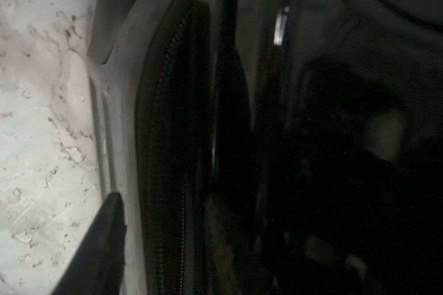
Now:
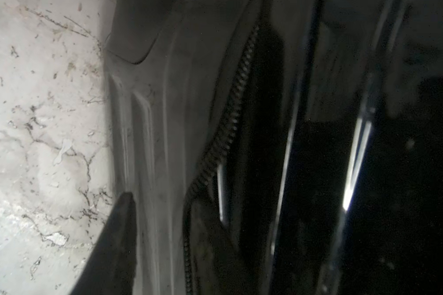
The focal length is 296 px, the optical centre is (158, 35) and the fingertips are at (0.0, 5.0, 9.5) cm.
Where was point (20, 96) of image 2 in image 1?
[65, 2]
